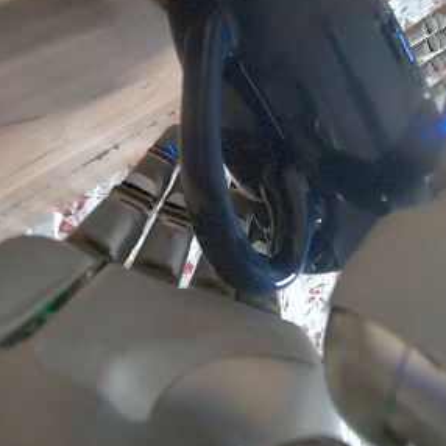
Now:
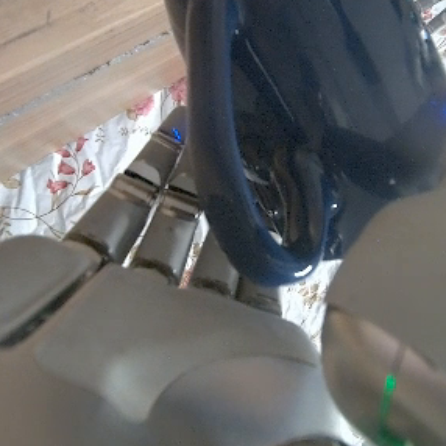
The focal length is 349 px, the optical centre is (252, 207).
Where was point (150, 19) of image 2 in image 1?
[161, 109]
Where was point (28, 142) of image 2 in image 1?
[32, 215]
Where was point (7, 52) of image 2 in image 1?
[23, 171]
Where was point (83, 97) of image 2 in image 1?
[89, 172]
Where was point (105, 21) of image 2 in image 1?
[118, 124]
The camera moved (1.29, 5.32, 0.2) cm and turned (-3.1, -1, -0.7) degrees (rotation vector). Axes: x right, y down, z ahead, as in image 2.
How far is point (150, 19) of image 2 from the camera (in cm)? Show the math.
Match in image 1: (161, 109)
Lens distortion: small, but non-square pixels can throw off triangulation
Depth by eye ≈ 30.0 cm
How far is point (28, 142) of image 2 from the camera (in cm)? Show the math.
Match in image 1: (32, 215)
Lens distortion: small, but non-square pixels can throw off triangulation
Depth by eye ≈ 41.0 cm
